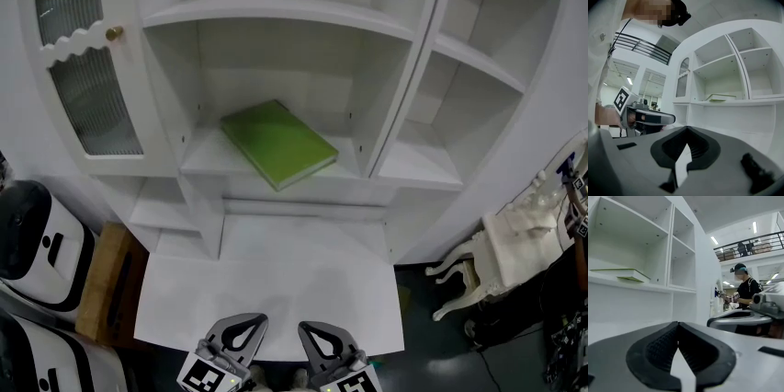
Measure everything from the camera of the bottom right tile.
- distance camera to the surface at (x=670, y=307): 768 mm.
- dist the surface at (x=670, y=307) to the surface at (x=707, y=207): 4879 mm.
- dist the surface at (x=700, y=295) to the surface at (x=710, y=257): 842 mm.
